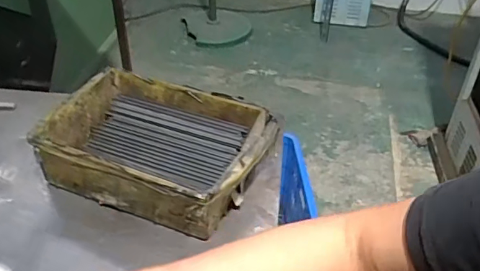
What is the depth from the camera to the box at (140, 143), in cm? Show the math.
Edge pixels: (34, 127), (243, 200)
True span parallel to the image plane ≈ 27.2 cm
Apparent span = √((243 − 34)² + (200 − 127)²) = 221 px
Focal length ≈ 470 px
Depth = focal length × true span / apparent span = 470 × 27.2 / 221 = 57.8 cm
